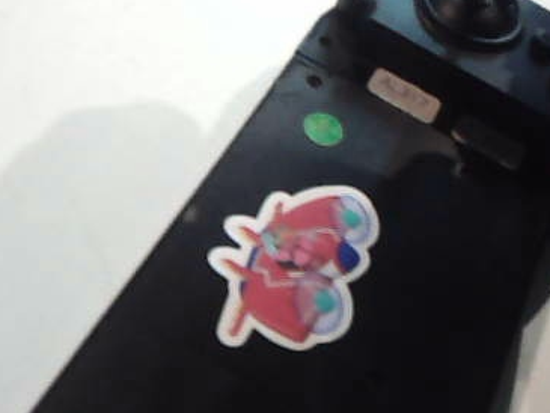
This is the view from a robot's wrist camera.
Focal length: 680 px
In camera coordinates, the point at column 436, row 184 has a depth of 0.174 m.
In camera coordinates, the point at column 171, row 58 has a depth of 0.203 m.
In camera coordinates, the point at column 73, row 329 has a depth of 0.156 m.
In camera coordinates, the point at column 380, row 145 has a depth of 0.176 m.
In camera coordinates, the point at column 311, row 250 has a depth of 0.155 m.
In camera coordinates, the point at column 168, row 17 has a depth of 0.210 m.
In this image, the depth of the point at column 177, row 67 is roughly 0.202 m.
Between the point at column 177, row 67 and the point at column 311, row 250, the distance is 0.078 m.
